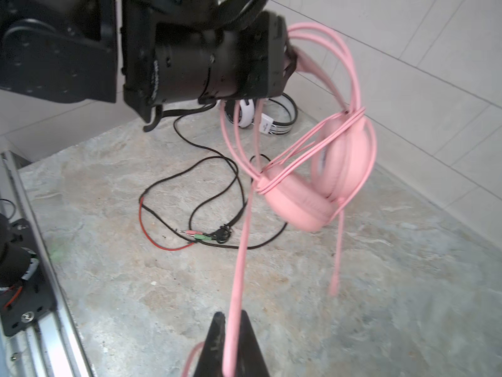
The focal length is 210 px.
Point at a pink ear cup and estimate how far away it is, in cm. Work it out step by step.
Pixel: (304, 208)
Opposite edges: (276, 186), (325, 224)
Size in the image = √((325 - 276)² + (224 - 186)²) = 62 px
Real size ≈ 7.2 cm
Depth = focal length · real size / size in the image = 210 · 7.2 / 62 = 24.4 cm
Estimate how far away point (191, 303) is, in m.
0.371
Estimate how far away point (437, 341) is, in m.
0.356
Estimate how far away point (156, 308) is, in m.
0.364
